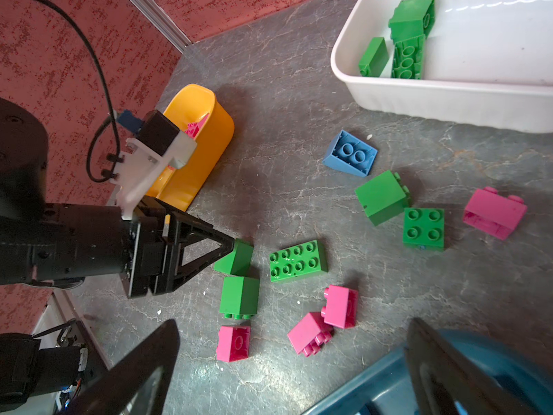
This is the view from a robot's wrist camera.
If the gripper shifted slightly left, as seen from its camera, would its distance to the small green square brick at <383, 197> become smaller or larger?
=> larger
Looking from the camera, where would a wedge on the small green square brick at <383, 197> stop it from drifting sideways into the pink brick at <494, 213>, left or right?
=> right
